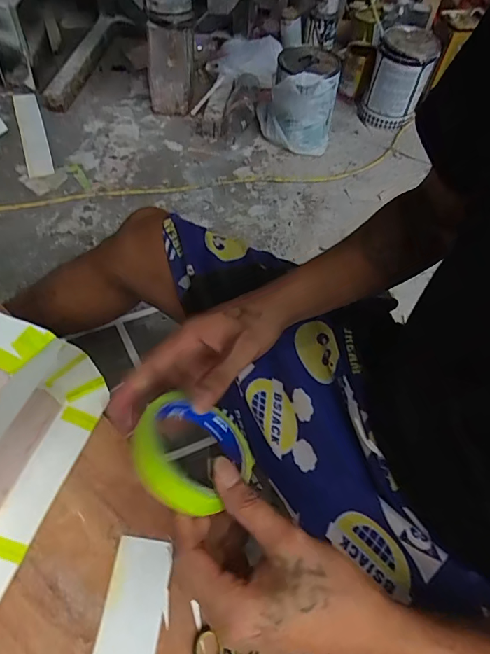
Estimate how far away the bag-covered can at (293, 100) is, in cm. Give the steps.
Endpoints: (308, 45), (289, 151)
Actual size ≈ 29.1 cm
Size in pixels = √((308 - 289)² + (151 - 45)²) = 108 px
Focal length ≈ 440 px
Distance from the camera = focal length × actual size / size in pixels = 440 × 29.1 / 108 = 118.6 cm
